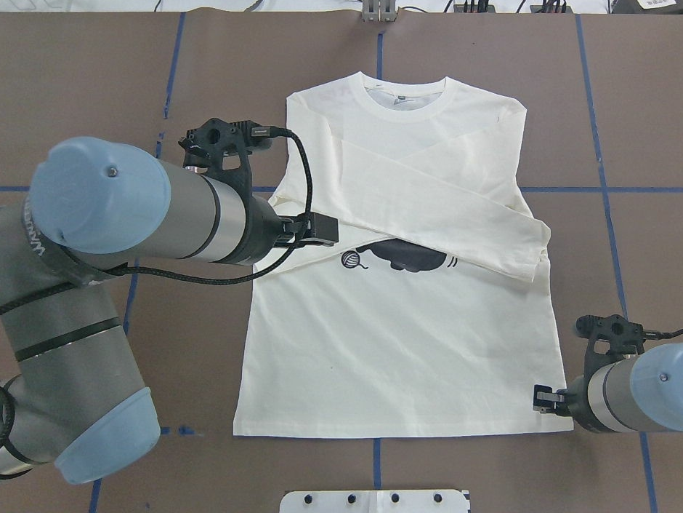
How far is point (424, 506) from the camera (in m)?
0.708
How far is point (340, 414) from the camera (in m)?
0.764
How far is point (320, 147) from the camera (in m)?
0.904
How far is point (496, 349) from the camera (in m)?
0.797
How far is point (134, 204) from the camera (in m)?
0.332
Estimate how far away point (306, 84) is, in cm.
97.8
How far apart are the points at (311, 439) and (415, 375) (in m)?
0.180
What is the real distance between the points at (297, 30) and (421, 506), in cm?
88.8
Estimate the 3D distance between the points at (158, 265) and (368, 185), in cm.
37.9
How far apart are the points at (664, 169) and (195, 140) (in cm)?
80.9
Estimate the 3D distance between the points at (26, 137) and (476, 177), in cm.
82.2
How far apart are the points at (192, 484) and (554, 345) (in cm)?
57.7
